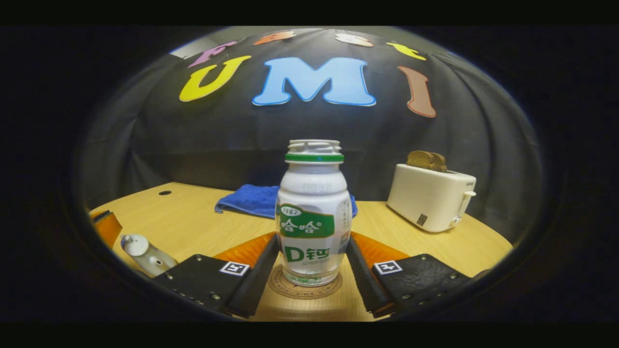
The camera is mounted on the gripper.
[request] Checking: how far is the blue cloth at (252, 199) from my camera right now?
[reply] 37.4 cm.
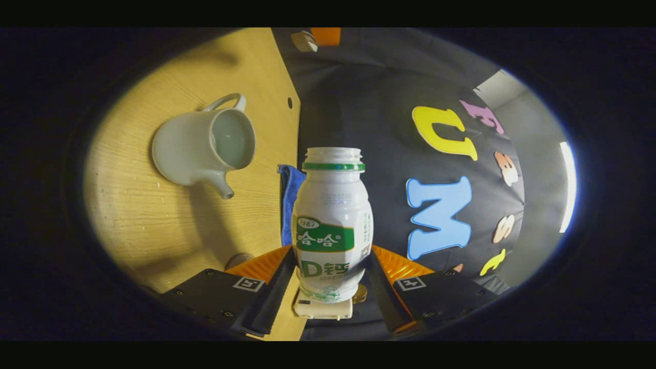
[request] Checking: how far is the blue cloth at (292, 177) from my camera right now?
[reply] 39.0 cm.
